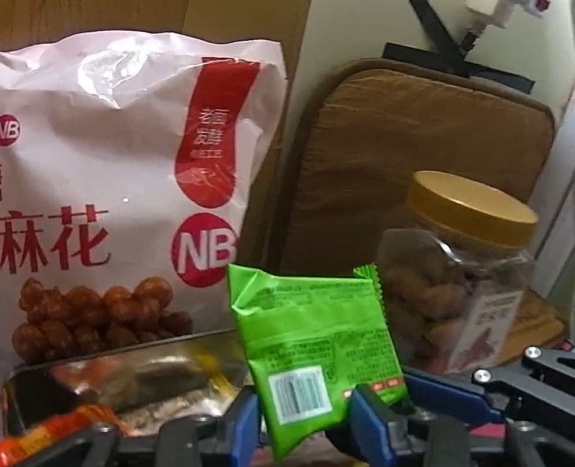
Question: Would pixel (364, 250) be farther from the viewpoint than pixel (333, 8)?
A: No
B: Yes
Answer: B

Question: Which of these two is further from the camera: pixel (526, 62), pixel (273, 68)?
A: pixel (526, 62)
B: pixel (273, 68)
Answer: A

Question: Between pixel (526, 62) and pixel (474, 24), what's the distance?
A: 12.1cm
B: 30.4cm
C: 48.1cm
D: 19.2cm
Answer: A

Question: Compute the depth of pixel (337, 268) in camera coordinates.
A: 150.6cm
B: 78.9cm
C: 41.3cm
D: 21.6cm
Answer: C

Question: Tell which is farther away: pixel (474, 24) or pixel (492, 244).
A: pixel (474, 24)
B: pixel (492, 244)
Answer: A

